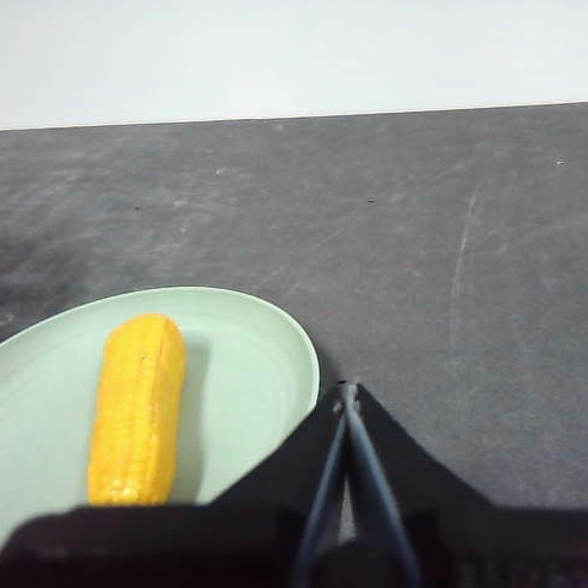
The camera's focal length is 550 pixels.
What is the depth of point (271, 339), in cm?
33.1
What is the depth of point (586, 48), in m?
0.695
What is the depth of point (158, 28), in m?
0.728
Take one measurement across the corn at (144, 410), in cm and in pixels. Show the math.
Real span ≈ 3.7 cm
Endpoints: (97, 406), (177, 414)
Apparent span = √((177 − 97)² + (414 − 406)²) = 80 px
